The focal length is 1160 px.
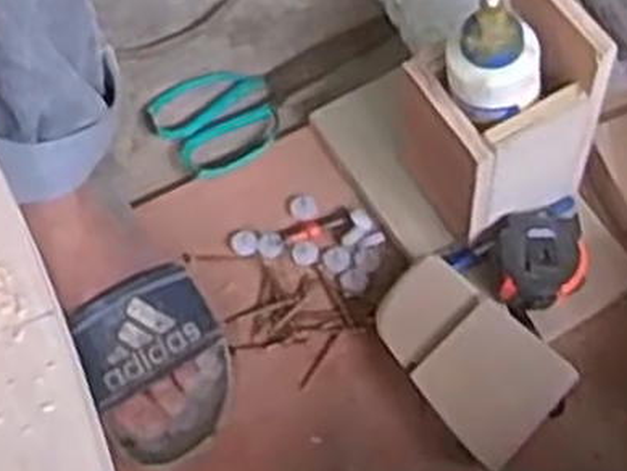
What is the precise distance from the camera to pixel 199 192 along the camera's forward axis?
93.3 centimetres

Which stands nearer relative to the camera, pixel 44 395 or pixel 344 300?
pixel 44 395

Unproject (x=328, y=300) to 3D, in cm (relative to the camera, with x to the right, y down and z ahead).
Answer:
(1.1, 5.0, 89.0)

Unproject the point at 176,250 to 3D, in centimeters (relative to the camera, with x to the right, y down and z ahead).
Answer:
(-10.7, 1.2, 90.7)

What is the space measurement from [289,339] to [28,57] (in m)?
0.35

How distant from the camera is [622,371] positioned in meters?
0.85

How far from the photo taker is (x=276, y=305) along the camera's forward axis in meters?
0.89

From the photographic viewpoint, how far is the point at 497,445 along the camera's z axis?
2.589 ft

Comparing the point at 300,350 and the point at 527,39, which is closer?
the point at 527,39

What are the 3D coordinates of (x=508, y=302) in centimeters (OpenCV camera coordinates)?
(13.9, 4.8, 83.0)

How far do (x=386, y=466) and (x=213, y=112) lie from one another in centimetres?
34.6

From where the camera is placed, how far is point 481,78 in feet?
2.46

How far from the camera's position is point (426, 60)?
81.6cm

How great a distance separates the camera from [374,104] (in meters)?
0.95

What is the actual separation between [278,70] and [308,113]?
0.215 feet

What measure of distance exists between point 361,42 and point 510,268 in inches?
11.09

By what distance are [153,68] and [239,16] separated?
90 millimetres

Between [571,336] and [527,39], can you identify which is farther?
[571,336]

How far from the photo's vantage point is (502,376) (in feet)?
2.62

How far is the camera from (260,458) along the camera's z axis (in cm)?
82.8

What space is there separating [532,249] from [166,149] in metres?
0.33

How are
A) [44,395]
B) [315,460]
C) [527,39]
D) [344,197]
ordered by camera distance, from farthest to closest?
[344,197] > [315,460] > [527,39] > [44,395]

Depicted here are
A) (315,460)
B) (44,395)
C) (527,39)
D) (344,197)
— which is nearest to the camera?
(44,395)
